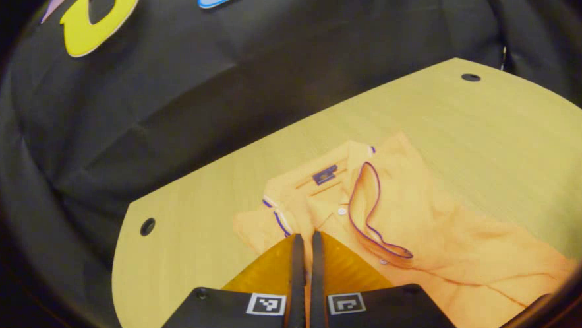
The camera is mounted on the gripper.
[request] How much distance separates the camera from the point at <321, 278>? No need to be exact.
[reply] 9 cm
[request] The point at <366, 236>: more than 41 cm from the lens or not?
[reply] no
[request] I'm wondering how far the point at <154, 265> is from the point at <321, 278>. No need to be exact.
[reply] 38 cm
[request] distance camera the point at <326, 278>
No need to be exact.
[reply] 9 cm
